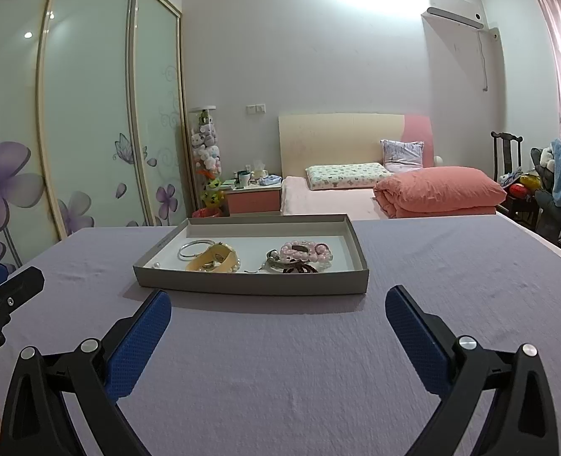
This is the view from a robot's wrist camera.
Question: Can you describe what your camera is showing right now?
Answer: A shallow grey box with a white floor holds a yellowish band, a ring and some pink hair-tie-like items on a greyish purple surface, with black gripper fingers with blue pads in front and a bed and decorated sliding doors behind.

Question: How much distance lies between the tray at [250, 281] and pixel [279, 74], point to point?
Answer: It's about 219.8 cm.

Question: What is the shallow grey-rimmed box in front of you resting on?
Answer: It is resting on the large flat surface covered in greyish purple.

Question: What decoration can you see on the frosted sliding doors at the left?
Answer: They are decorated with purple flowers and butterflies.

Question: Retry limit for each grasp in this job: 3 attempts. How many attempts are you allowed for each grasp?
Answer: You are allowed 3 attempts for each grasp.

